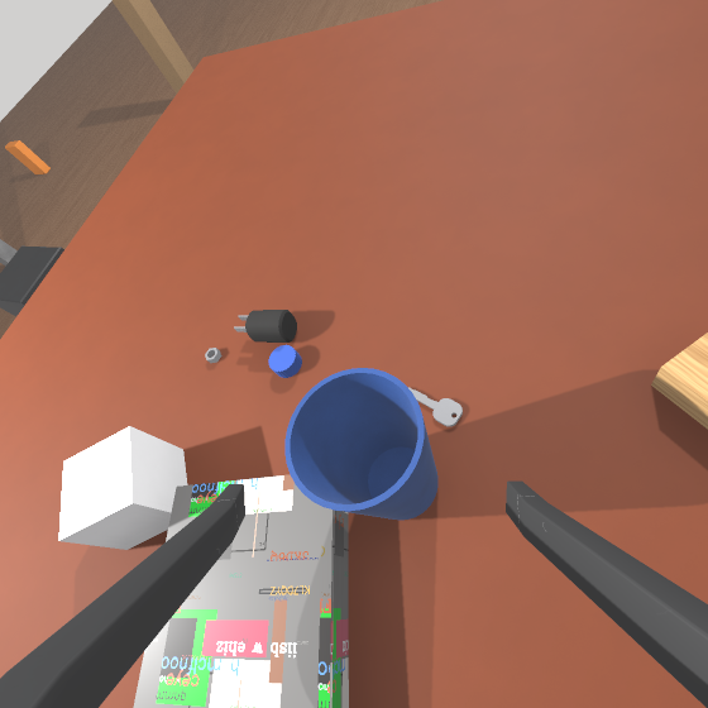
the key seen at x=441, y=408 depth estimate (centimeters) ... 31.1
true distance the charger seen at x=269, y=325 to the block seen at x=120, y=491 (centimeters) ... 16.7
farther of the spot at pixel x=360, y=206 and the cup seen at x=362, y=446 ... spot at pixel x=360, y=206
